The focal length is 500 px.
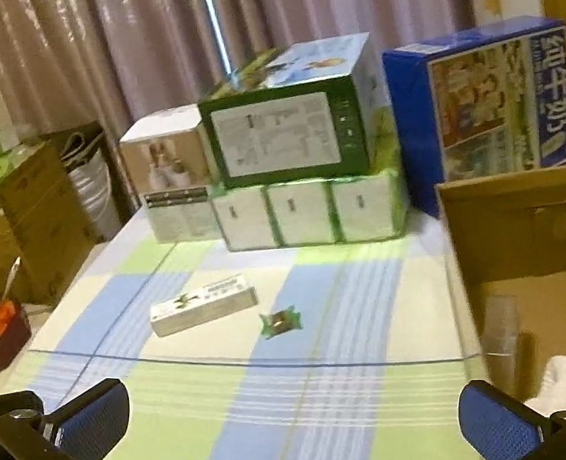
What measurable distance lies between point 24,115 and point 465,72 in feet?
6.269

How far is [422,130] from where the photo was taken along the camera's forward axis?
61.6 cm

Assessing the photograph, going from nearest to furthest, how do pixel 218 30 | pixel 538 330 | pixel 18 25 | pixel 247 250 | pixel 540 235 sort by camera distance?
pixel 538 330, pixel 540 235, pixel 247 250, pixel 218 30, pixel 18 25

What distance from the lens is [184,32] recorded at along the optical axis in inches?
63.02

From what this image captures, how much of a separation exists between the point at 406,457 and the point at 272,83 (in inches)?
17.63

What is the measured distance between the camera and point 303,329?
0.555 m

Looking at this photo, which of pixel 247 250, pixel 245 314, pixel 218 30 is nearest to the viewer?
pixel 245 314

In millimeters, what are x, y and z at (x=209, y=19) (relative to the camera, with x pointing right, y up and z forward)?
(-240, 691, 1557)

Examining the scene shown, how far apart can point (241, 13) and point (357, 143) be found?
1.124m

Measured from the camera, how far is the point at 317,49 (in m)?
0.724

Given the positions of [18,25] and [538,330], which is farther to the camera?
[18,25]

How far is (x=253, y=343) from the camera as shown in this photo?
555 mm

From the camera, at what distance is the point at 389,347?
1.623ft

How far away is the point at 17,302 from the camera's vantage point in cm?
128.6

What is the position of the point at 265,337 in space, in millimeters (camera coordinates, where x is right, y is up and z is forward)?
(-20, -119, 556)

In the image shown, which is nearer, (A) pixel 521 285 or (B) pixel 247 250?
(A) pixel 521 285

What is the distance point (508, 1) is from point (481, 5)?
42.9 cm

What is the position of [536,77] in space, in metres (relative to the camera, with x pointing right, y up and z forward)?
(0.349, 0.216, 0.620)

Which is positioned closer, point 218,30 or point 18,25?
point 218,30

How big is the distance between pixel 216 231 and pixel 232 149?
16.1 cm

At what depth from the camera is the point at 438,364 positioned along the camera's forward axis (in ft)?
1.498

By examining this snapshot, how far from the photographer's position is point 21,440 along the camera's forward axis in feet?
0.238

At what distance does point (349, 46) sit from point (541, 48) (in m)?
0.279
